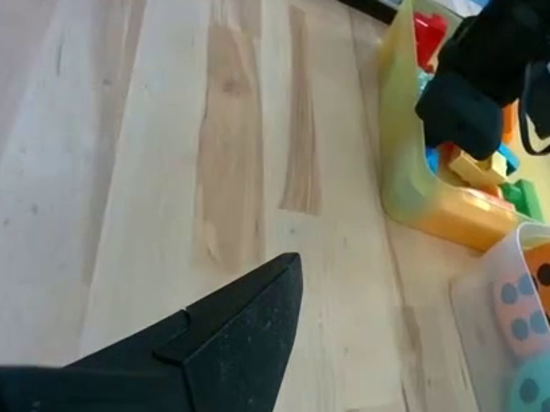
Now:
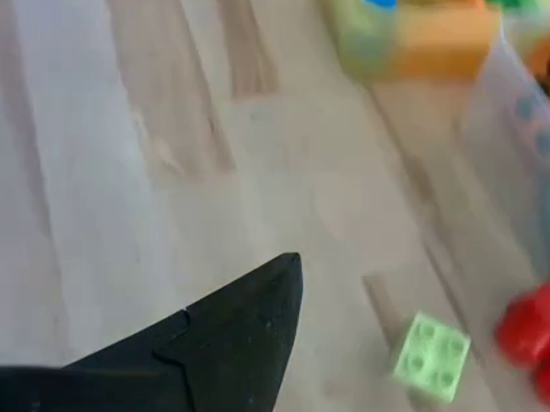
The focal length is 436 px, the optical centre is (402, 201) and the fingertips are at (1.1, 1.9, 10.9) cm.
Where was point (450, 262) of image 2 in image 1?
out of view
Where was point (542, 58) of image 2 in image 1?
[539, 259]
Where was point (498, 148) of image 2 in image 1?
[481, 320]
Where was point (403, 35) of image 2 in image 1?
[440, 200]
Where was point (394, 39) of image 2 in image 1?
[432, 200]
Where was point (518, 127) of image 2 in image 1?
[500, 307]
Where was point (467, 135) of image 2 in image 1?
[459, 300]
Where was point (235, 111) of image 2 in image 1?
[279, 218]
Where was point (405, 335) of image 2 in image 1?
out of view
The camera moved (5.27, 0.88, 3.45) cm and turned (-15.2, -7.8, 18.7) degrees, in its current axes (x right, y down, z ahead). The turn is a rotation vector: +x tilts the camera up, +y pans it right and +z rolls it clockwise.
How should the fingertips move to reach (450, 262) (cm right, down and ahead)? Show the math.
Match in image 1: out of view, so can't triangulate
Depth ≈ 25.9 cm
Right of the camera = (x - centre x) * depth / focal length = (450 - 402) * 25.9 / 436 = 2.9 cm
Down from the camera = (y - centre y) * depth / focal length = (262 - 201) * 25.9 / 436 = 3.6 cm
Offset = (right, down, depth) - fingertips = (2.9, 3.6, 25.9) - (1.1, 1.9, 10.9) = (1.8, 1.7, 15.0) cm
Between the fingers? no
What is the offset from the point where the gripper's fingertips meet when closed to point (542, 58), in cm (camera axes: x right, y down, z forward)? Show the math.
Match in image 1: (539, 259)
Lens distortion: small
Corrected for the turn = (539, 259) rotated by (15.2, 7.8, -18.7) degrees = (602, 84)
Shift in x = 602 - 542 = 60 px
Pixels from centre = 602 - 402 = 200 px
Depth = (focal length * move right - pixels from centre * move ahead) / shift = (436 * 5.27 - 200 * 3.45) / 60 = (2297.72 - 690) / 60 = 1607.72 / 60 = 26.8 cm
Right of the camera = (x - centre x) * depth / focal length = (542 - 402) * 26.8 / 436 = 8.6 cm
Down from the camera = (y - centre y) * depth / focal length = (58 - 201) * 26.8 / 436 = -8.8 cm
Offset = (right, down, depth) - fingertips = (8.6, -8.8, 26.8) - (1.1, 1.9, 10.9) = (7.5, -10.7, 15.9) cm
Between the fingers? no
